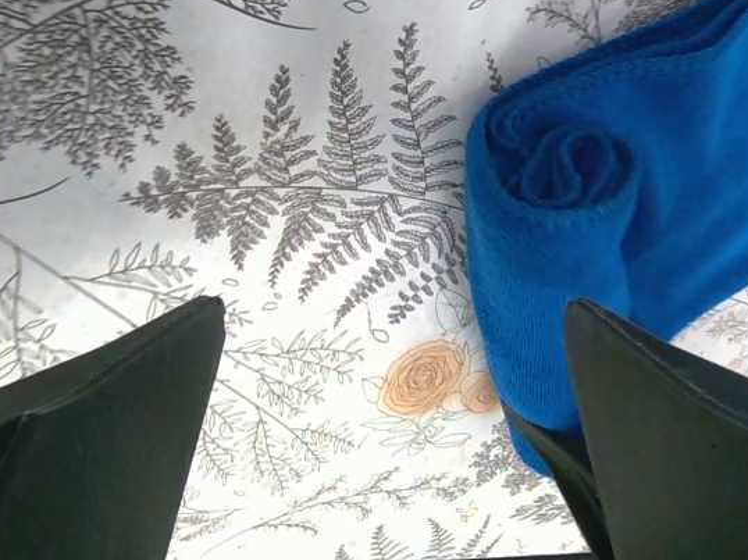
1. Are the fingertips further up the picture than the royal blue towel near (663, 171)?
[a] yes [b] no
[b]
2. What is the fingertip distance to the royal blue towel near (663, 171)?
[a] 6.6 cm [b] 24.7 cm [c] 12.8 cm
[c]
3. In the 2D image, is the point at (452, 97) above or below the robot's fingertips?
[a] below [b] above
[b]
